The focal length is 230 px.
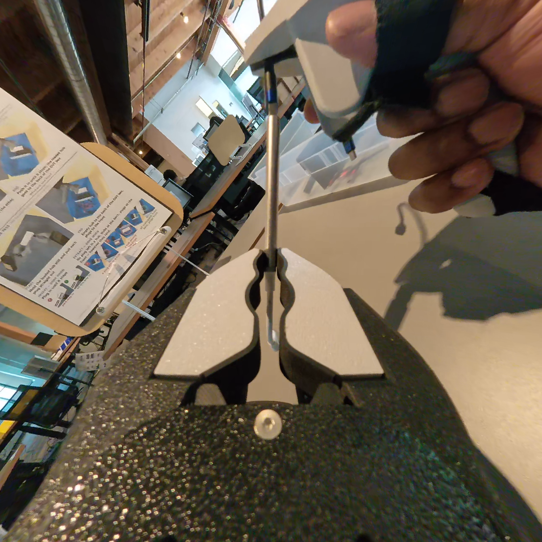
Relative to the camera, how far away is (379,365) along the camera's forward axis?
0.213ft

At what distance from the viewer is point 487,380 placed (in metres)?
0.130

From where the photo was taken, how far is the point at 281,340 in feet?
0.238

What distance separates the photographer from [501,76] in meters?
0.089

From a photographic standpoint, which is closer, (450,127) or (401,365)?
(401,365)

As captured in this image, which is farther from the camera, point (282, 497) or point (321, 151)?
point (321, 151)

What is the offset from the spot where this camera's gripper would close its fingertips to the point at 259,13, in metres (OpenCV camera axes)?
(-0.012, -0.271, 0.107)

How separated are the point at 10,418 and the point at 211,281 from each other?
15.599 ft

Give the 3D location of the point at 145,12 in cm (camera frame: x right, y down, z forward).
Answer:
(-204.2, -420.5, 370.0)

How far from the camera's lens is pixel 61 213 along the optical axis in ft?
1.404

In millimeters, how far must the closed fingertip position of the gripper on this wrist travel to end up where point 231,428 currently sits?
105

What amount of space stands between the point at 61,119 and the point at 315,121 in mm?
6023

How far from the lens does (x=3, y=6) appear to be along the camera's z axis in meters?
2.164

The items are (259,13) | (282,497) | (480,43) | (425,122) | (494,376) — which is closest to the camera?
(282,497)

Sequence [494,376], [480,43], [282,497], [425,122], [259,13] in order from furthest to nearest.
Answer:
[259,13] > [494,376] > [425,122] > [480,43] > [282,497]

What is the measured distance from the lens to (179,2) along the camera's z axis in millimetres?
4803

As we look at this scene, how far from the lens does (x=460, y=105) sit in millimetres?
94

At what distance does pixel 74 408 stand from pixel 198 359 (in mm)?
5473

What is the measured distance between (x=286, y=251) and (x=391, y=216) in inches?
7.83

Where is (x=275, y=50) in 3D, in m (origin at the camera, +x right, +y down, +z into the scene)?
(0.002, -0.117, 0.121)

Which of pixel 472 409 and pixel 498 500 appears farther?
pixel 472 409

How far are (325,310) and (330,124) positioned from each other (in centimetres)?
11.8

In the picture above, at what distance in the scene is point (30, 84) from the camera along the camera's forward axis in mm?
3099

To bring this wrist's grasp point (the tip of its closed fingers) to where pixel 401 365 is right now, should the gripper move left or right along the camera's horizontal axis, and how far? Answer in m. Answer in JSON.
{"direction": "right", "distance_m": 0.038}

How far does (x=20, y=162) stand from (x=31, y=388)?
421.3 cm

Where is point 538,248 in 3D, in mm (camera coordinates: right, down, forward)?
(174, -15, 148)

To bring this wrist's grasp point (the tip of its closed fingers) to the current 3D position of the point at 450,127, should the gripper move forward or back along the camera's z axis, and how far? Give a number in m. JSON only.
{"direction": "back", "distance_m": 0.040}
